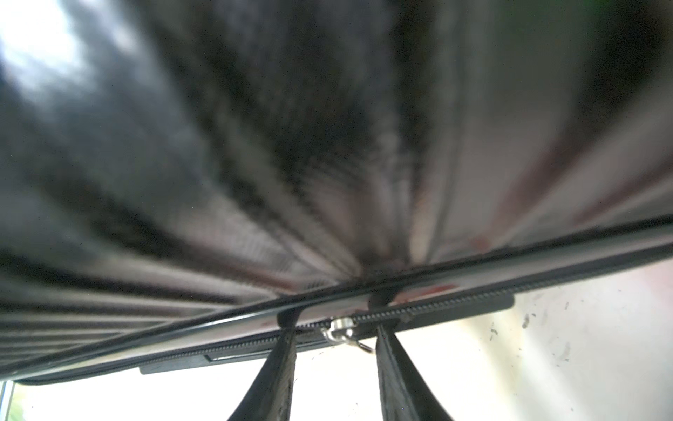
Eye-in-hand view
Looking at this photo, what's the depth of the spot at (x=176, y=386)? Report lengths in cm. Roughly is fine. Approx. 22 cm
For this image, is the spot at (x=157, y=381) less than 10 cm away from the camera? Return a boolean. False
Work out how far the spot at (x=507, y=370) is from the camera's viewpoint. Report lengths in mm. Approx. 156 mm
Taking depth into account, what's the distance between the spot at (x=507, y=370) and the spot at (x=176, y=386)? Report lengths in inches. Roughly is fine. Approx. 11 in
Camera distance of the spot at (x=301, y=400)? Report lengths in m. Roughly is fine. Approx. 0.18 m
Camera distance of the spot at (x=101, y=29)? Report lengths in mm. Approx. 31 mm
